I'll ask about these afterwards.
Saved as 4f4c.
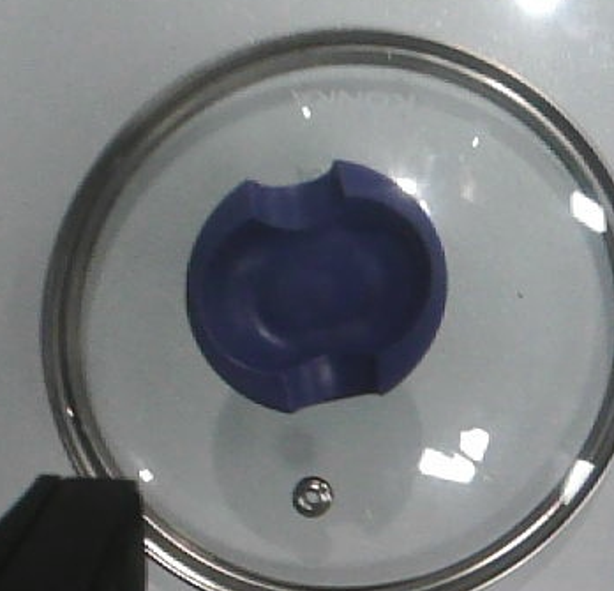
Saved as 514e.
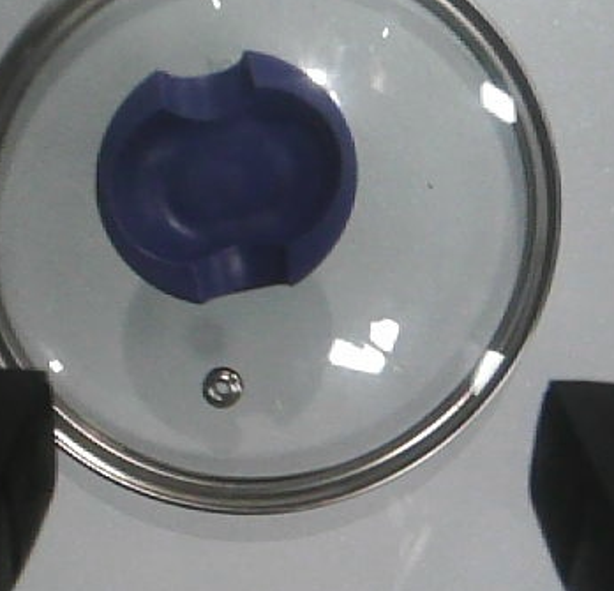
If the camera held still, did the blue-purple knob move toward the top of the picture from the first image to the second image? yes
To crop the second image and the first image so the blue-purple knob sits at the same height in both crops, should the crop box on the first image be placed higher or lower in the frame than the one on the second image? lower
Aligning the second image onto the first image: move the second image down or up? down
